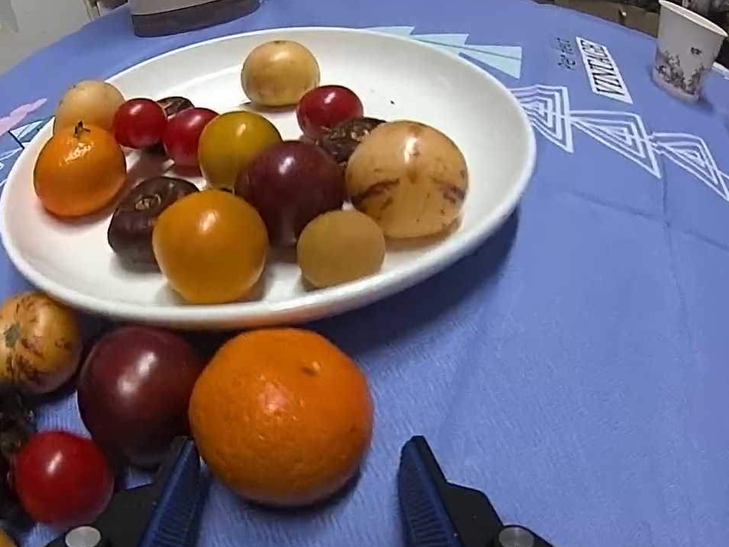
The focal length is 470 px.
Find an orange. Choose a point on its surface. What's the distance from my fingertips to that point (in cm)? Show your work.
Where the fingertips would meet: pixel (302, 461), depth ≈ 12.9 cm
Orange: pixel (282, 409), depth ≈ 10.6 cm
Ahead = object depth − fingertip depth = 10.6 − 12.9 = -2.3 cm
Right of the fingertips ≈ -0.5 cm
Down from the fingertips ≈ -1.9 cm
Total distance = √(ahead² + right² + down²) = √((-2.3)² + (-0.5)² + (-1.9)²) = 3.0 cm
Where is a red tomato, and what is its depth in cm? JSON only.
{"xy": [64, 479], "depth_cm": 11.2}
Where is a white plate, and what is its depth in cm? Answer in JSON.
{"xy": [401, 80], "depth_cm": 25.6}
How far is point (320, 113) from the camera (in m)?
0.208
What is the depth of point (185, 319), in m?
0.129
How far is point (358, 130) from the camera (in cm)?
18.9
